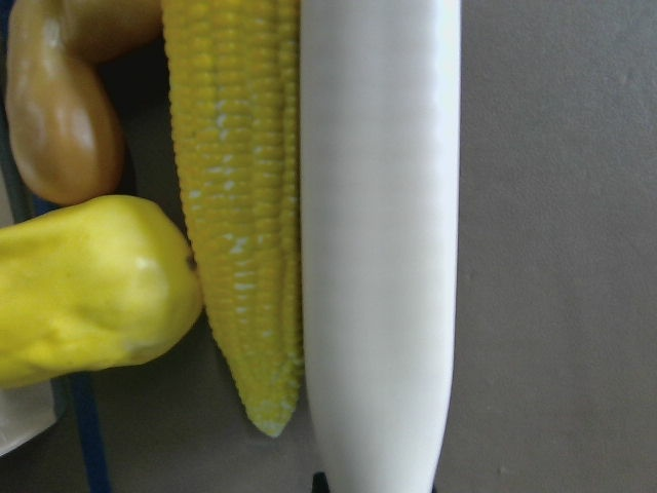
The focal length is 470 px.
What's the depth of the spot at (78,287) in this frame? Roughly 142mm.
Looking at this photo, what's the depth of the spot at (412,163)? Roughly 106mm.
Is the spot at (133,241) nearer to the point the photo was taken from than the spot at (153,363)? Yes.
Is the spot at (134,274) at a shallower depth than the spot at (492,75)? Yes.
